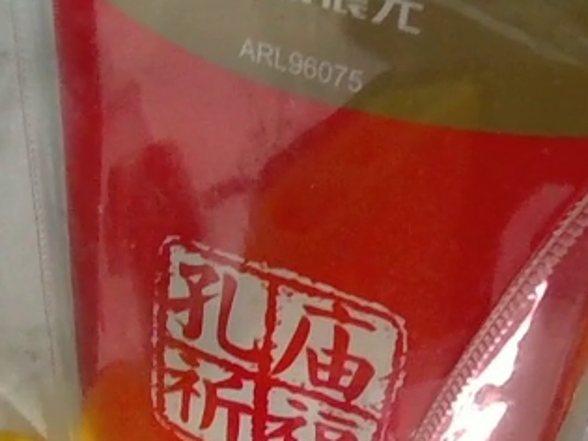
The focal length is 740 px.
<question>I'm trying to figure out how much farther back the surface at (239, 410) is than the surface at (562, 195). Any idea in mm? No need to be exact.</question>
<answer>Depth difference is 34 millimetres.</answer>
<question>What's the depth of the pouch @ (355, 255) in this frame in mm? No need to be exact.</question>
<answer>87 millimetres from the camera.</answer>
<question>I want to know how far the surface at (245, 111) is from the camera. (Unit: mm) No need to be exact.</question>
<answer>Roughly 88 millimetres from the viewpoint.</answer>
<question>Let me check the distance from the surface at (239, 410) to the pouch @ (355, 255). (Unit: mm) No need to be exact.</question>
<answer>Around 34 millimetres.</answer>
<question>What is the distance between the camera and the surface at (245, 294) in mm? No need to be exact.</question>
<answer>It's about 98 millimetres away.</answer>
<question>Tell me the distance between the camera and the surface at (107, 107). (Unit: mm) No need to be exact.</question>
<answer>Looks like 102 millimetres.</answer>
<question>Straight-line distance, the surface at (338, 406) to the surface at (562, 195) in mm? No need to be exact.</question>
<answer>Roughly 43 millimetres.</answer>
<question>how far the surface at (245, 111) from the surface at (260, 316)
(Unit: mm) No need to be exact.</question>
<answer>About 27 millimetres apart.</answer>
